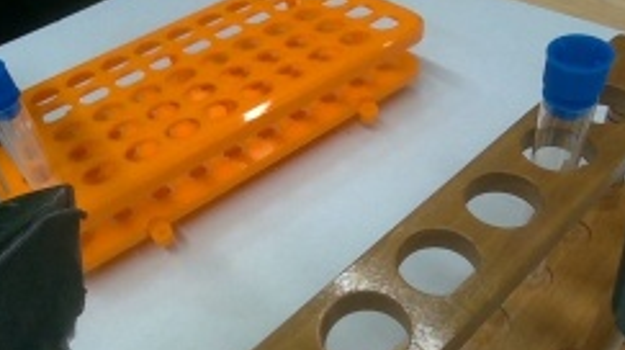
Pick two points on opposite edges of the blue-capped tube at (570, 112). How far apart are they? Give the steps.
True size ≈ 4.1 cm
Edges: (562, 168), (583, 33)
Size in the image = √((583 − 562)² + (168 − 33)²) = 137 px
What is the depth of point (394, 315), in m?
0.148
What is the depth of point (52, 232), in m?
0.077
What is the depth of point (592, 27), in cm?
37.6
